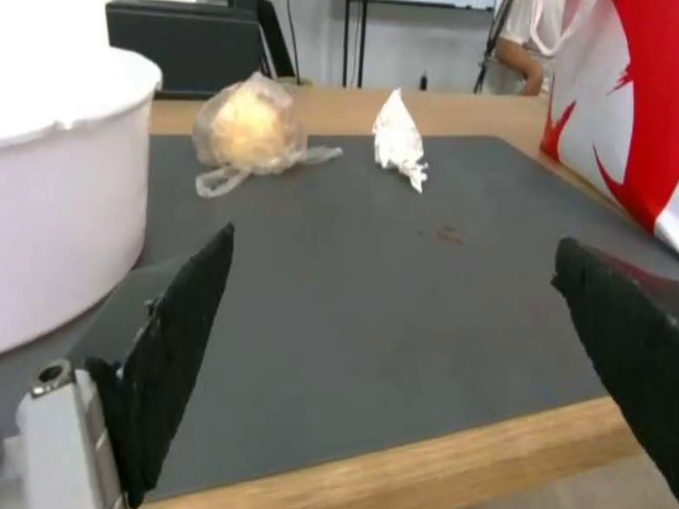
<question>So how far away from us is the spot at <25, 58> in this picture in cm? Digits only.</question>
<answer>32.9</answer>
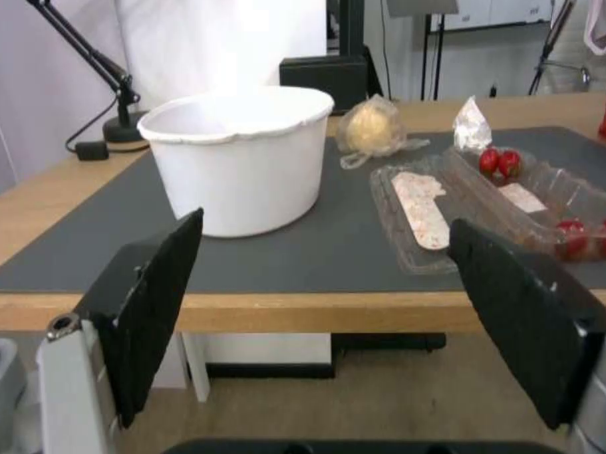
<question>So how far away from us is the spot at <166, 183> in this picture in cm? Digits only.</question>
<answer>34.9</answer>
